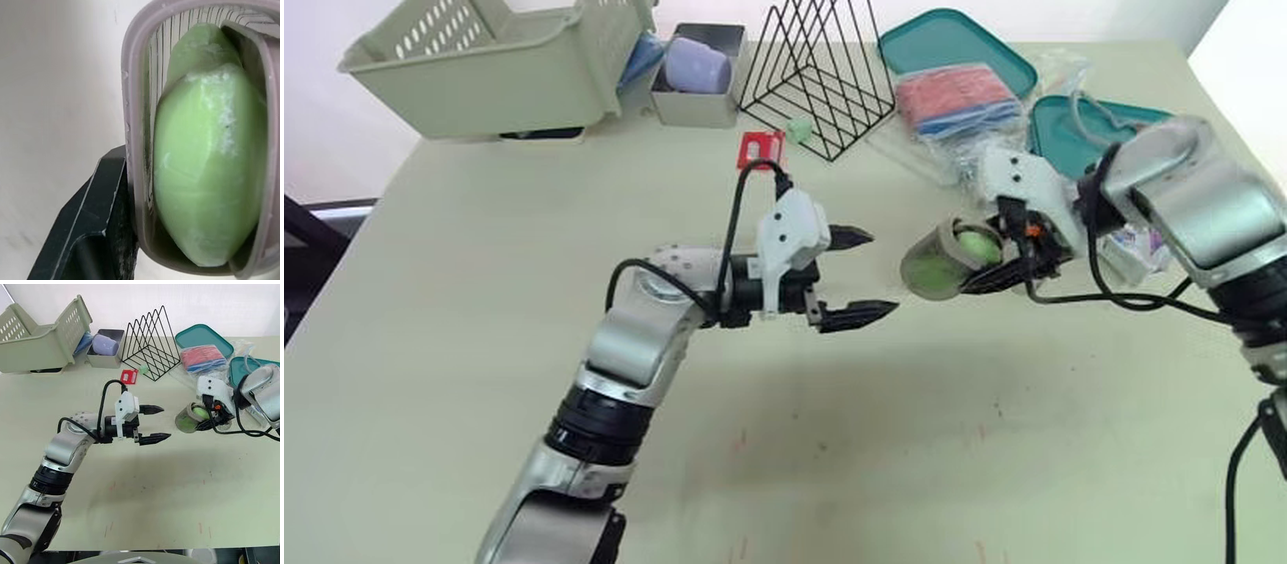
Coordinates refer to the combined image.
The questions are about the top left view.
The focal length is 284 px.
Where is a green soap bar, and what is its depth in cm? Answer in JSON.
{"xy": [208, 167], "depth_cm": 5.5}
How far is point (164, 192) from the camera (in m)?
0.06
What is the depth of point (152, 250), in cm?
7.0
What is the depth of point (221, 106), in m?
0.06
